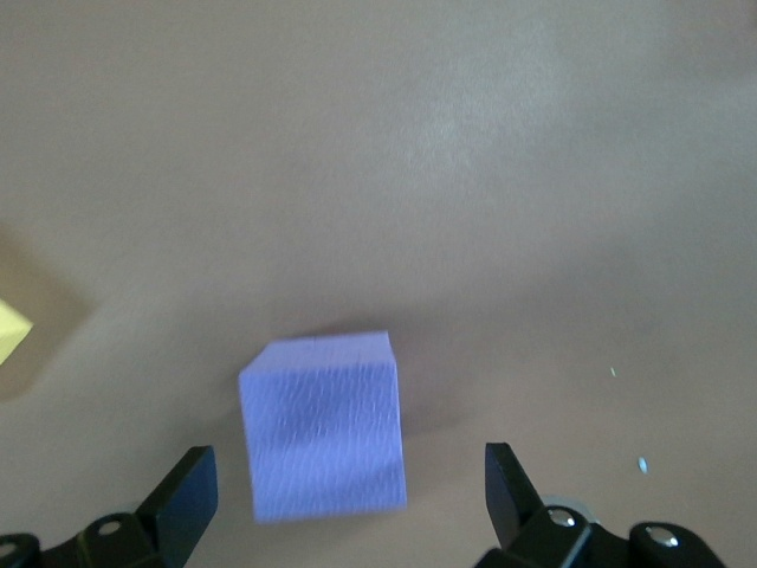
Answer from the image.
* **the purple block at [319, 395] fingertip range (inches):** 1
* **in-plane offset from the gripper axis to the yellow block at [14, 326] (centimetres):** 16 to the left, 3 up
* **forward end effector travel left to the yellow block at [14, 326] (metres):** 0.06
